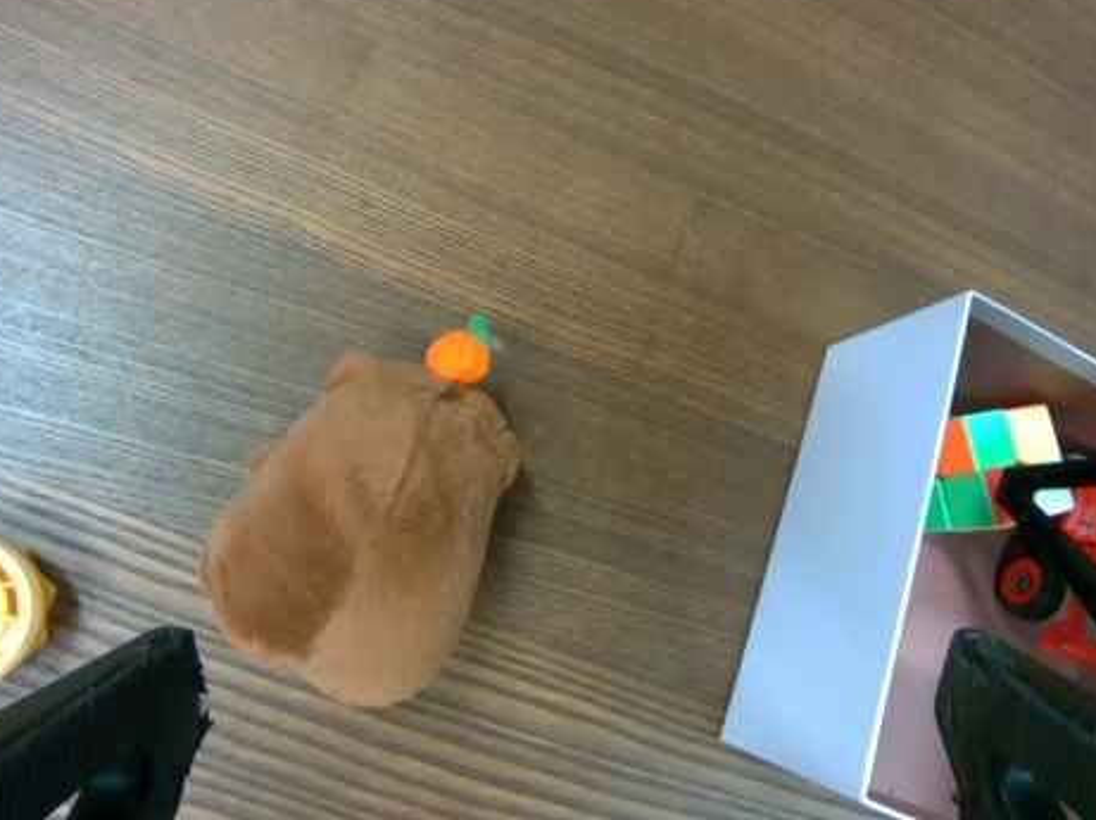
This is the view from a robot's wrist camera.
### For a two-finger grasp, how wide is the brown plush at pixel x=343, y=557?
7.7 cm

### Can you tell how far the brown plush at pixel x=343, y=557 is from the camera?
21.8 cm

